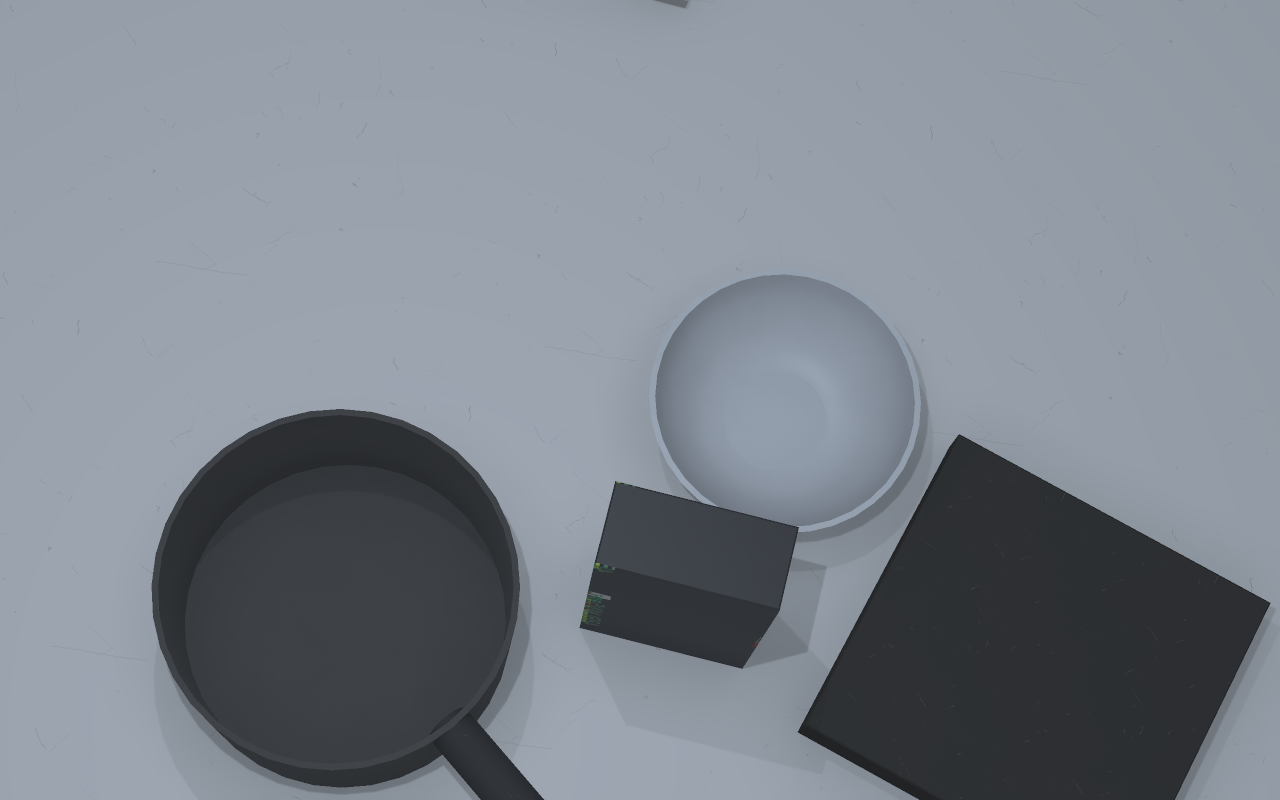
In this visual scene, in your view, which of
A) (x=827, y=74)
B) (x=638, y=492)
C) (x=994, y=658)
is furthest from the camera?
(x=827, y=74)

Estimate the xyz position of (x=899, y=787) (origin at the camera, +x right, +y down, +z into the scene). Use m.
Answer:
(0.129, 0.192, 1.288)

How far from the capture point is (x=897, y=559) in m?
1.29

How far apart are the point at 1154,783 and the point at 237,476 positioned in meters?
0.47

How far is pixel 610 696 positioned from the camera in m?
1.29

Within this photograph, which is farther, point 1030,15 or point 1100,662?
point 1030,15

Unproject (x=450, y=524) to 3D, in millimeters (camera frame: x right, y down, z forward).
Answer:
(-95, 63, 1308)

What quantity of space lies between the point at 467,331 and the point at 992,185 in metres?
0.29

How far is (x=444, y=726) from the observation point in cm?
119.2

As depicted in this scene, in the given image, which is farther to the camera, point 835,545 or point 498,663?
point 835,545

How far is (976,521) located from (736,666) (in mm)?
140

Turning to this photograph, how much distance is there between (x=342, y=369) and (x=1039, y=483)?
35.8cm

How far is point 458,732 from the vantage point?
1.19 metres

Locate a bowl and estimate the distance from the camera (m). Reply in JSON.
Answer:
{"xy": [785, 398], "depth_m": 1.336}

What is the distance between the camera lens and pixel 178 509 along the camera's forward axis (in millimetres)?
1210

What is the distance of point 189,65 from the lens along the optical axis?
4.483ft

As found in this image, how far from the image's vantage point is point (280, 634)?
1289 millimetres

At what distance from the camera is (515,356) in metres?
1.34
